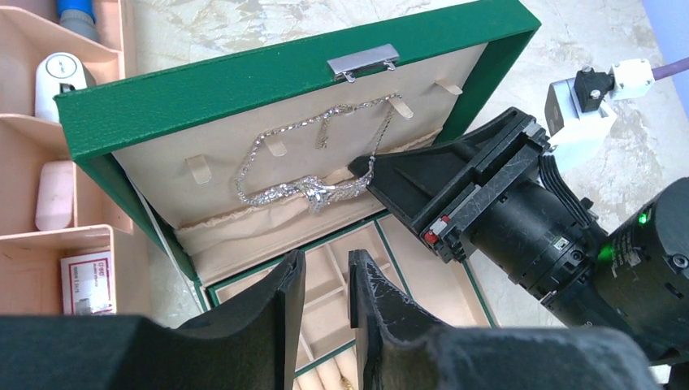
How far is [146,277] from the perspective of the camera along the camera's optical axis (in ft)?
0.953

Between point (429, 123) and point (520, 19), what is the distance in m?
0.096

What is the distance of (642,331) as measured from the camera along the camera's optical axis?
0.152 m

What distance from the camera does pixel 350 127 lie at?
0.218 metres

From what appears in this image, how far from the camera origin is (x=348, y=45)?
0.152 metres

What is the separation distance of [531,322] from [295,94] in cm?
39.6

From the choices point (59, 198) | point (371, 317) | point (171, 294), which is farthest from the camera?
point (171, 294)

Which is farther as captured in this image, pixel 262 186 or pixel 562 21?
pixel 562 21

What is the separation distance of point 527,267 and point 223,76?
0.185 meters

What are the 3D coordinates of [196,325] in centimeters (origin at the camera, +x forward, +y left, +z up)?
(6.9, 3.1, -2.5)

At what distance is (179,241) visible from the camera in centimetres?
23.0

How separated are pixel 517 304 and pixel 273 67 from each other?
38.6 cm

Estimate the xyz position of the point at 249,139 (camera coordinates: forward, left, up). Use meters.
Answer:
(0.177, 0.051, 0.030)

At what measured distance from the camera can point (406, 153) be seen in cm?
25.0

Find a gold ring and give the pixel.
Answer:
(344, 382)

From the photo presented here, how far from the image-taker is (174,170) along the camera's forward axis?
168 mm

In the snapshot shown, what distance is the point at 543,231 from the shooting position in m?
0.195

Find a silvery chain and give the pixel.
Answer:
(305,188)
